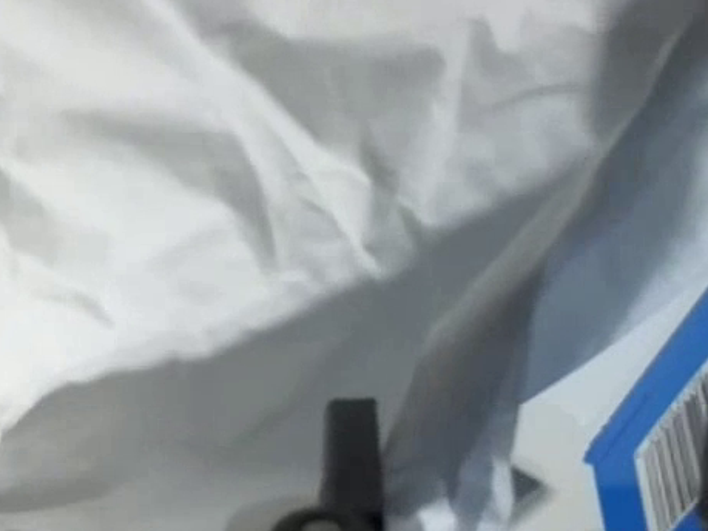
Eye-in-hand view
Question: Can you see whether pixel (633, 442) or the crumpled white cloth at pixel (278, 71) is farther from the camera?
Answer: Pixel (633, 442).

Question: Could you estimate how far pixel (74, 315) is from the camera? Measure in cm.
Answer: 24.0 cm.

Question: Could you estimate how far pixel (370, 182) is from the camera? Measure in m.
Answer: 0.208 m.

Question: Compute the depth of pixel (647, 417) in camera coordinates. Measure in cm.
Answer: 26.8 cm.

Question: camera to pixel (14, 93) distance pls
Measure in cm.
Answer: 20.9 cm.

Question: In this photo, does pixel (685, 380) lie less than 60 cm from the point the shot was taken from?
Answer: Yes.

